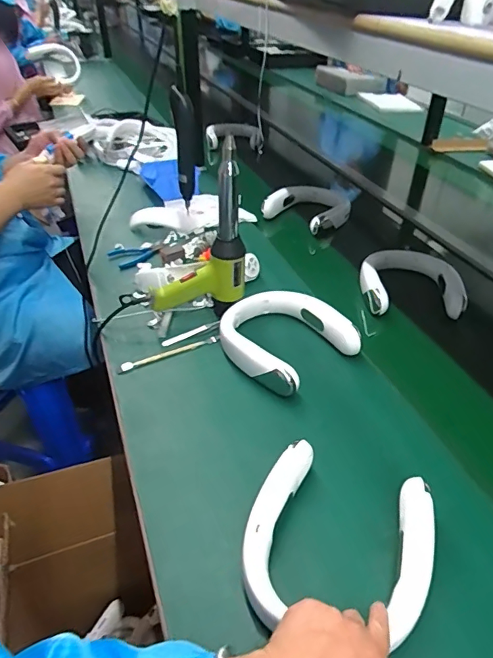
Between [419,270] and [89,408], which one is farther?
[89,408]

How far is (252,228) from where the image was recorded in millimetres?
1138

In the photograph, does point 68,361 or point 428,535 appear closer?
point 428,535

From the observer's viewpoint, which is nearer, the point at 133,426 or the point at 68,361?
the point at 133,426

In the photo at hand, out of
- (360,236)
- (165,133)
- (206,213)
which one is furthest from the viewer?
(360,236)

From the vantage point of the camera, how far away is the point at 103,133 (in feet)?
4.656

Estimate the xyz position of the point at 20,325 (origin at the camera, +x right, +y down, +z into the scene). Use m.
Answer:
(-0.495, -0.007, 1.054)

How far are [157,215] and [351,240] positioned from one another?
49.26 inches

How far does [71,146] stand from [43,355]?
47.8cm

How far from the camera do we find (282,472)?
51.9 cm

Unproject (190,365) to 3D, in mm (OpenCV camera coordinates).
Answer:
(-88, 58, 741)

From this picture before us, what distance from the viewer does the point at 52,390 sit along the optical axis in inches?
53.52

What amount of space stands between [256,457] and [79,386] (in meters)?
0.881

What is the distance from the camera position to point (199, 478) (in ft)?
1.902

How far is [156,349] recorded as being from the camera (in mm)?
770

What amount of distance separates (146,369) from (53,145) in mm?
622

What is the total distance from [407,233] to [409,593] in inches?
72.18

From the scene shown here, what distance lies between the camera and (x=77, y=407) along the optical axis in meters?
1.362

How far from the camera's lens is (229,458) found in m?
0.605

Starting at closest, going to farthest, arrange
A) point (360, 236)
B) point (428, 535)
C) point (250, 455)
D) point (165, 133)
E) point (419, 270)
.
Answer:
point (428, 535) < point (250, 455) < point (419, 270) < point (165, 133) < point (360, 236)

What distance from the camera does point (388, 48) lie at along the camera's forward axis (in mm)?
566

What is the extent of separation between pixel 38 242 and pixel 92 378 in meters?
0.401

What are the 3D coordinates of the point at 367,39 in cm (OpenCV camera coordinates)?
(15.6, -37.3, 58.7)
